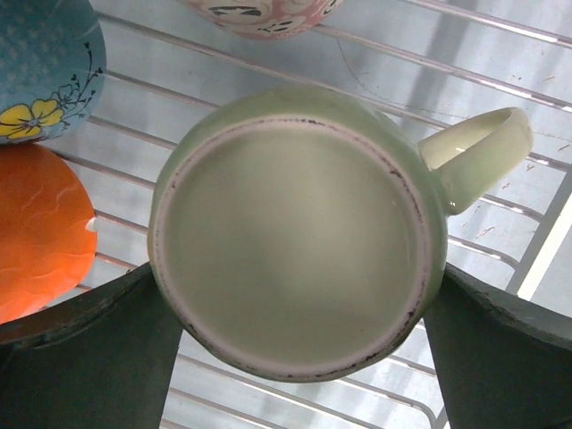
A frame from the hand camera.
Depth reading at the point at (105, 317)? [meters] Format: JSON Answer: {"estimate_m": 0.089}
So how far away from us is the point at (159, 296) in this picture? [meters] Format: JSON Answer: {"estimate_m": 0.120}
Is the point at (214, 150) out past 0.2 m from the camera? Format: JSON Answer: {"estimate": false}
what is distance of the point at (353, 349) to the camera
[meters] Format: JSON Answer: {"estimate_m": 0.104}
Between the point at (560, 215) and the point at (214, 150), how far is it? [meters] Format: JSON Answer: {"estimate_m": 0.138}
What distance is there between the point at (353, 349) and the point at (105, 317)? [meters] Format: JSON Answer: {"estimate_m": 0.063}
How far is the point at (159, 296) from the point at (125, 340)? [meters] Format: JSON Answer: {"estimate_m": 0.022}
depth of the point at (560, 215) relative to the point at (125, 340), how much more
[meters] Format: JSON Answer: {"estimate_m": 0.048}
